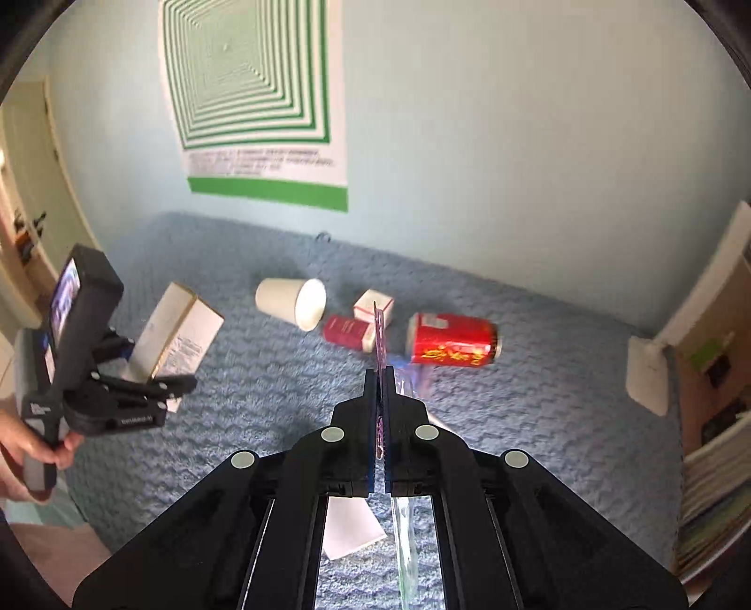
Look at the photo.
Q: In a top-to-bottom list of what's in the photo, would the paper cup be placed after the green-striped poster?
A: yes
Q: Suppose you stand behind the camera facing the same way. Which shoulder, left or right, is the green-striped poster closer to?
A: left
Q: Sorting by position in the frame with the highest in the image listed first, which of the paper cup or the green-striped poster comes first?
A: the green-striped poster
